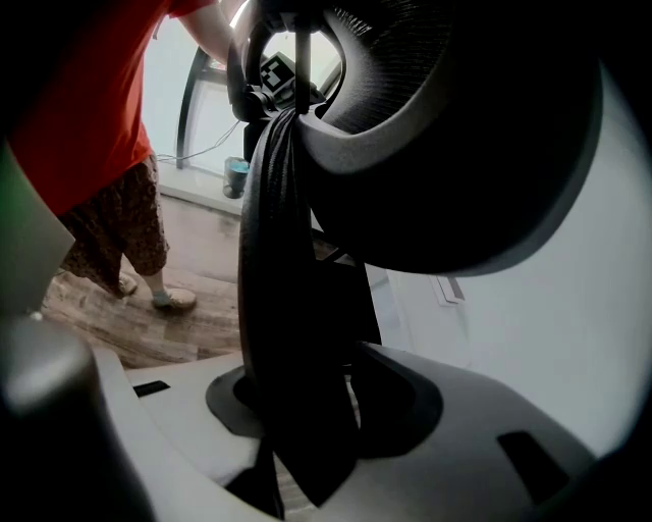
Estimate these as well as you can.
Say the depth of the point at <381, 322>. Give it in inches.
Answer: It's 45.5in away.
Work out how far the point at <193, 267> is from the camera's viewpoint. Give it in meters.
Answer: Somewhere near 0.799m.
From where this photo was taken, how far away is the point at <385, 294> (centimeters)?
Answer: Roughly 120.2cm from the viewpoint.
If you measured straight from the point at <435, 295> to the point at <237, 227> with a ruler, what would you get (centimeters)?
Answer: Just about 137.5cm.
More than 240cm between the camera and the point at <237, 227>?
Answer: nope
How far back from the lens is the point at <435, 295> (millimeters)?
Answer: Around 532mm.
